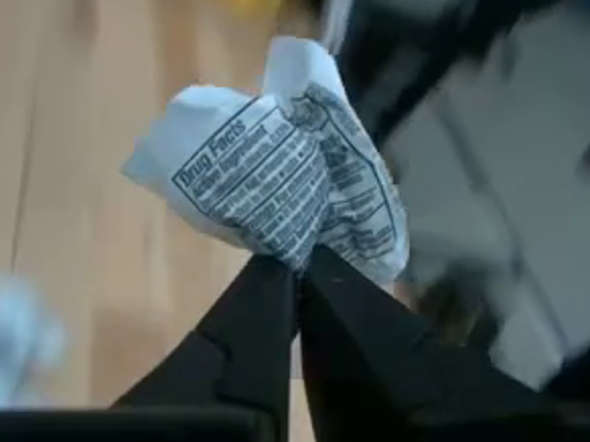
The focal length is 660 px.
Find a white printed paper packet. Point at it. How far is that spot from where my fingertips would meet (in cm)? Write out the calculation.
Where the fingertips would meet: at (296, 281), depth ≈ 11.0 cm
White printed paper packet: at (260, 163), depth ≈ 10.7 cm
Ahead = object depth - fingertip depth = 10.7 - 11.0 = -0.3 cm
Right of the fingertips ≈ -0.6 cm
Down from the fingertips ≈ -2.0 cm
Total distance = √(ahead² + right² + down²) = √((-0.3)² + (-0.6)² + (-2.0)²) = 2.1 cm
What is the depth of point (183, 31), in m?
0.579
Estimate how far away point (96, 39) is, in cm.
50.8
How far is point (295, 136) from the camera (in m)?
0.110
